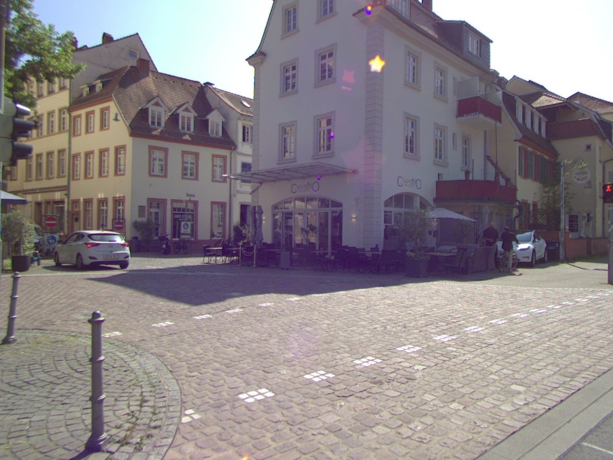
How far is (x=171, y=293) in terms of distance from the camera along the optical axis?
9.60m

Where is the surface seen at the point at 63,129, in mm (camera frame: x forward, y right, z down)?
(33885, -18982, -7533)

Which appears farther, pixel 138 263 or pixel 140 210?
pixel 140 210

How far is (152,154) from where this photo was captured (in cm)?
2998

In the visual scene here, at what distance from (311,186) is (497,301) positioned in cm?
1374

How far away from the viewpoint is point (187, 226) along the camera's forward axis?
28650mm

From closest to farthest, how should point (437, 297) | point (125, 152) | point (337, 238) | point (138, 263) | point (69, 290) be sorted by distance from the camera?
point (437, 297) → point (69, 290) → point (138, 263) → point (337, 238) → point (125, 152)

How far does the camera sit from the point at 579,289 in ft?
35.9

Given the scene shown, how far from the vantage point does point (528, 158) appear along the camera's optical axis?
27.5 meters

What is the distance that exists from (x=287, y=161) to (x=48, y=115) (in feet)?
80.6

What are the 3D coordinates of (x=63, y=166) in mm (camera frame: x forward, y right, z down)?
(34319, -19190, -4852)

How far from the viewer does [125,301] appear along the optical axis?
8.72m

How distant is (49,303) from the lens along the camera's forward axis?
8453 millimetres

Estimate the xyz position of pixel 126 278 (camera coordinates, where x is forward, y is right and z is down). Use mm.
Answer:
(12078, -4948, 1295)

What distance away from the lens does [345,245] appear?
1920cm

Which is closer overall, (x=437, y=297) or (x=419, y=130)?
(x=437, y=297)

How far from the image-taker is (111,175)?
98.4 feet

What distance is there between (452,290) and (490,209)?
12.7 meters

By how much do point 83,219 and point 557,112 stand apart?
37154 mm

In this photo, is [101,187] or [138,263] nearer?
[138,263]

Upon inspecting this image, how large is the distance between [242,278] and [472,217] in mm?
10344

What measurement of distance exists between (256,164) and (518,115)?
16.5 meters

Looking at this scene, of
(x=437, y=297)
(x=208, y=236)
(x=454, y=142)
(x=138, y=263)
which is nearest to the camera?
(x=437, y=297)
